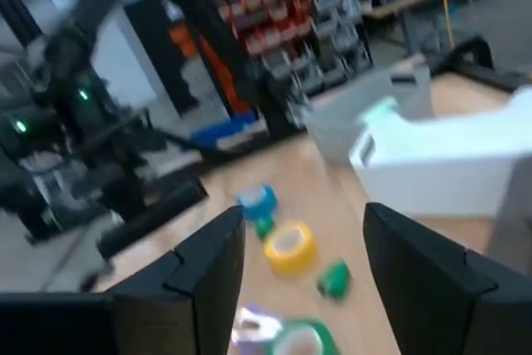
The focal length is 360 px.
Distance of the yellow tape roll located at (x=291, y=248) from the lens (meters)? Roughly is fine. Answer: Approximately 0.46 m.
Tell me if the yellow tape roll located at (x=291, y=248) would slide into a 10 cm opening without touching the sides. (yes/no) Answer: Yes.
